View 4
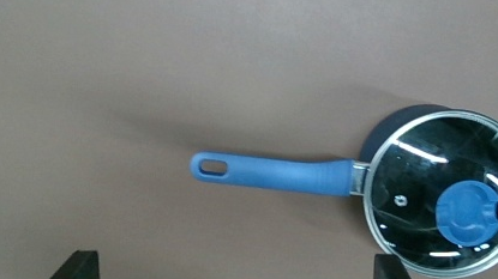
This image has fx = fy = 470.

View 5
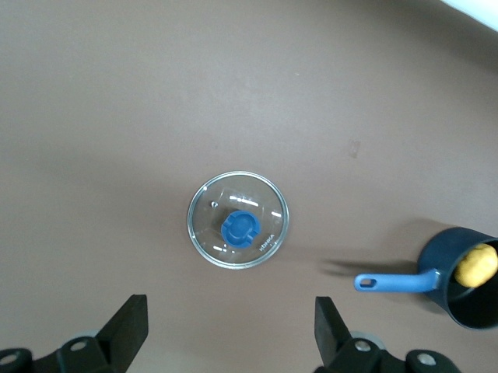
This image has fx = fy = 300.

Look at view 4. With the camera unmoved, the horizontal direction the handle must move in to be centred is left.
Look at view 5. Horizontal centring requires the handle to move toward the left.
